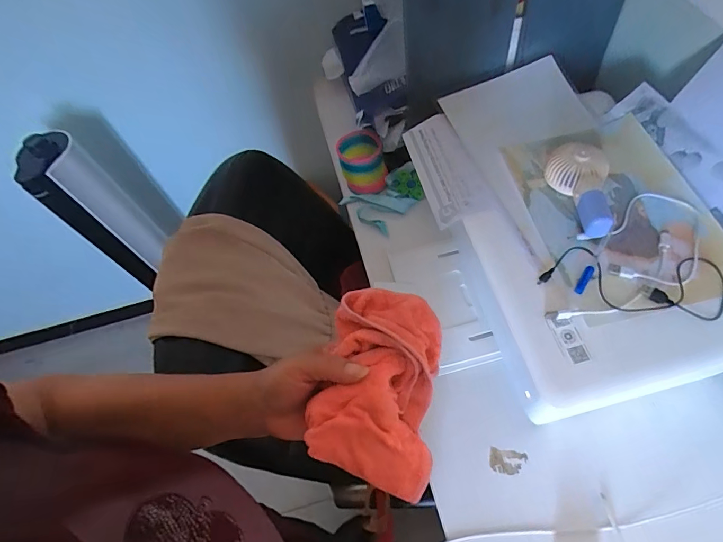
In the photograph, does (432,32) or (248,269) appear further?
(432,32)

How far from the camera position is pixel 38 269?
144.3cm

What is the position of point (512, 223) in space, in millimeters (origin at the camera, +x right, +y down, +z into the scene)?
(200, -62, 537)

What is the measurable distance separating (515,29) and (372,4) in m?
0.354

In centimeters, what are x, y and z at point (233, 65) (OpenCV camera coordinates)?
(-24.0, -39.1, 82.0)

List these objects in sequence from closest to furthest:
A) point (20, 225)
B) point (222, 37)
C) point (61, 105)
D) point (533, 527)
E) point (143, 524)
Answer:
point (143, 524), point (533, 527), point (222, 37), point (61, 105), point (20, 225)

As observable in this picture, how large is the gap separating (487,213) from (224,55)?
0.585 meters

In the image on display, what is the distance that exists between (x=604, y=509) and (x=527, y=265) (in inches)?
12.13

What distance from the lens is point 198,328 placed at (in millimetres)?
518

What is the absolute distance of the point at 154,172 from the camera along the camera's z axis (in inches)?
47.16

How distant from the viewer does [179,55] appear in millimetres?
849

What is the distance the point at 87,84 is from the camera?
0.981 metres

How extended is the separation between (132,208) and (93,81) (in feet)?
1.001

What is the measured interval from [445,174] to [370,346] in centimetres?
35.7

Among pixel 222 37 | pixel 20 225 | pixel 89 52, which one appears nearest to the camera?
pixel 222 37

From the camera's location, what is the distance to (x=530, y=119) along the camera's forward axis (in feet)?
2.176

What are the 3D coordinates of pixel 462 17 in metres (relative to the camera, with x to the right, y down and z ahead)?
(0.164, -0.406, 0.662)

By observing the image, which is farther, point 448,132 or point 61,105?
point 61,105

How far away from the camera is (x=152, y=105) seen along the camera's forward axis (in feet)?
3.307

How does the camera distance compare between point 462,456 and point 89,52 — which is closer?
point 462,456

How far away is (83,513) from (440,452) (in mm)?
427

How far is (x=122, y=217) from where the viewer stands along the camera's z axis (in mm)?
1141

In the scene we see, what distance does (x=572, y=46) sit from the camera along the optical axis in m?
0.684
